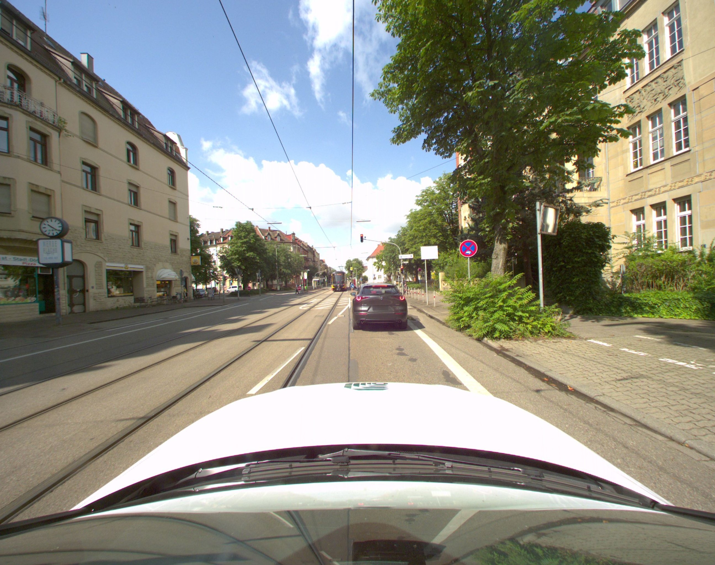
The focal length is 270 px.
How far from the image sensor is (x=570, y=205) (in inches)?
506

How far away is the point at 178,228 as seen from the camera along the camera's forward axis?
95.2ft

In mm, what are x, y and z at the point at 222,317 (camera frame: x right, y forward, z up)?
(-7541, 14391, -1936)

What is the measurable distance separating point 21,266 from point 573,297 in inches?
1047

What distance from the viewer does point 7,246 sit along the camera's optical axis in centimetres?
1394

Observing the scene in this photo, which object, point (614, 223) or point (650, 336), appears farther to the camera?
point (614, 223)

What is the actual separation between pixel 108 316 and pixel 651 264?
92.8 feet

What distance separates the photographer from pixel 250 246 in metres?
48.8

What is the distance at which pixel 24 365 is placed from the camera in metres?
6.15

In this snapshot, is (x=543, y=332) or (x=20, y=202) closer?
(x=543, y=332)

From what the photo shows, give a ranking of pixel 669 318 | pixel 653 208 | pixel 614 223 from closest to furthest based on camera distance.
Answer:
1. pixel 669 318
2. pixel 653 208
3. pixel 614 223

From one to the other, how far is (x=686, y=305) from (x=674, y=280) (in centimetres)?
384

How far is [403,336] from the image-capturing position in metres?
7.55

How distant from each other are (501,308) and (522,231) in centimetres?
625

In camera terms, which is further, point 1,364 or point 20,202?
point 20,202

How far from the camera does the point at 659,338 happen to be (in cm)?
559

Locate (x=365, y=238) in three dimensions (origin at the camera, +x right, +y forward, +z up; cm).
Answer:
(27, 2807, 437)

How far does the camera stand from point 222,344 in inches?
279

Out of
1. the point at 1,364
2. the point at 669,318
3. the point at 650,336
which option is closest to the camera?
the point at 650,336

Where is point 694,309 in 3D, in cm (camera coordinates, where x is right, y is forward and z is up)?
(989, 798, -84)

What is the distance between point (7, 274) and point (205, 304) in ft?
38.2

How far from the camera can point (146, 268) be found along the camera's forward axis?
945 inches

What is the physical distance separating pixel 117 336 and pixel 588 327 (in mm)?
15427
